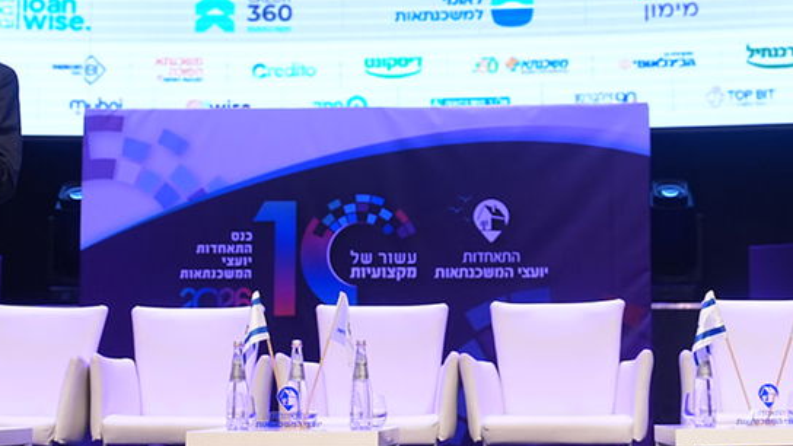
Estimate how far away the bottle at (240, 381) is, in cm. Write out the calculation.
Edges: (241, 342), (240, 429)
Actual size ≈ 25.8 cm
Apparent size = √((241 - 240)² + (429 - 342)²) = 87 px
Focal length ≈ 1760 px
Depth = focal length · actual size / apparent size = 1760 · 25.8 / 87 = 521.9 cm
